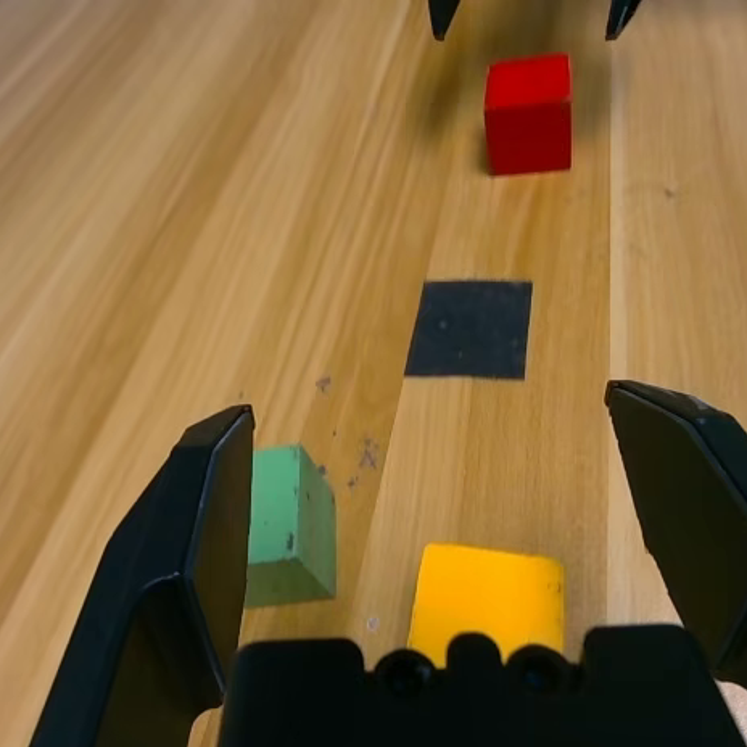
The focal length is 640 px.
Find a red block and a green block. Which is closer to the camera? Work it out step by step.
Red block: at (527, 116), depth ≈ 28.1 cm
Green block: at (292, 554), depth ≈ 18.4 cm
Comparison: 18.4 < 28.1
Closer to the camera: green block
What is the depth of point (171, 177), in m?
0.387
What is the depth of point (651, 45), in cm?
33.9
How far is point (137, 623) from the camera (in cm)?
7.1
